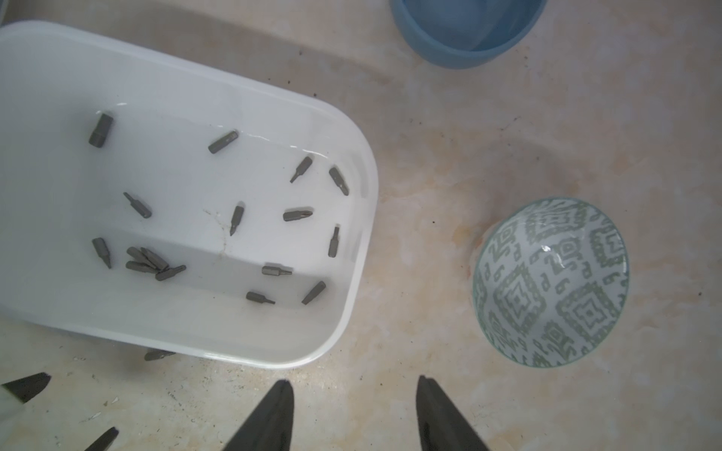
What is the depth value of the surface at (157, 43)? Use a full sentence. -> Along the camera's viewing axis, the surface at (157, 43) is 20.4 centimetres out.
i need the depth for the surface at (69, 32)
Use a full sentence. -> From where the picture was taken, the surface at (69, 32) is about 14.0 centimetres away.
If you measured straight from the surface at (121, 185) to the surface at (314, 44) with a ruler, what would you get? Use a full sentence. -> A straight line from the surface at (121, 185) to the surface at (314, 44) would be 19.5 centimetres long.
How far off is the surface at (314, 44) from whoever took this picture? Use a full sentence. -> Seen from the camera, the surface at (314, 44) lies at a depth of 21.1 centimetres.
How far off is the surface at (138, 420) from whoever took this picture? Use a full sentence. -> The depth of the surface at (138, 420) is 23.4 centimetres.
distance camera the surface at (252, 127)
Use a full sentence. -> The surface at (252, 127) sits 20.8 centimetres from the camera.
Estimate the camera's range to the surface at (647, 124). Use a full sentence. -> Relative to the camera, the surface at (647, 124) sits at a depth of 23.6 centimetres.
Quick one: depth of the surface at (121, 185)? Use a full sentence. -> From the viewpoint of this photo, the surface at (121, 185) is 21.0 centimetres away.
